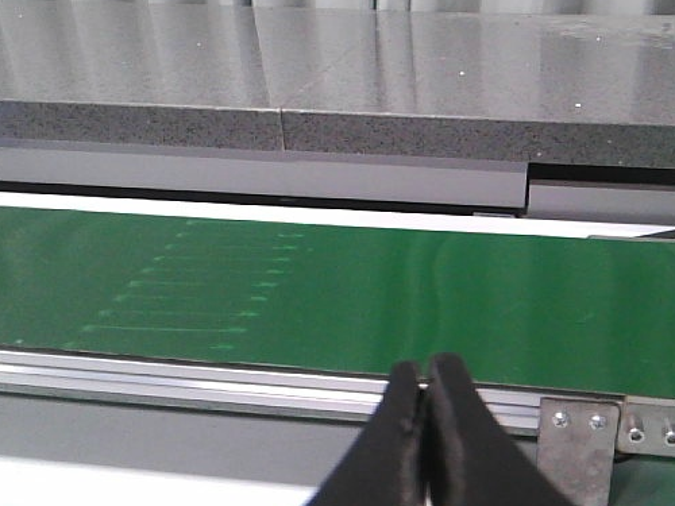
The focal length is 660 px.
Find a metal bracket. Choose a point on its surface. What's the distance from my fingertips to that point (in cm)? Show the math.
Where the fingertips would meet: at (436, 410), depth: about 11.7 cm
Metal bracket: at (578, 429), depth: about 29.6 cm
Forward = object depth - fingertip depth = 29.6 - 11.7 = 17.9 cm
Right of the fingertips: about 6.7 cm
Down from the fingertips: about 5.7 cm
Total distance = sqrt(forward^2 + right^2 + down^2) = sqrt(17.9^2 + 6.7^2 + 5.7^2) = 19.9 cm
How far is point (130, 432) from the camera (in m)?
0.371
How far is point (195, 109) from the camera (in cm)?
60.6
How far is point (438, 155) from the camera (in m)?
0.598
